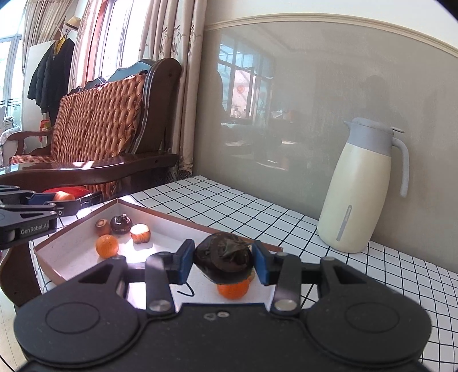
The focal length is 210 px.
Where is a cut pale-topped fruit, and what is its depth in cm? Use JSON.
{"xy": [140, 233], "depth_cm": 34.7}
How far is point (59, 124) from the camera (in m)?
1.306
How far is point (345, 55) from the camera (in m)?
0.392
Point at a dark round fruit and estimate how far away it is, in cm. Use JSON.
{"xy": [120, 223], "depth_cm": 35.8}
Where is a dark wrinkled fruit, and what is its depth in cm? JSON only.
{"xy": [223, 259], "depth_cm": 12.5}
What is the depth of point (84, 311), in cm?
4.5
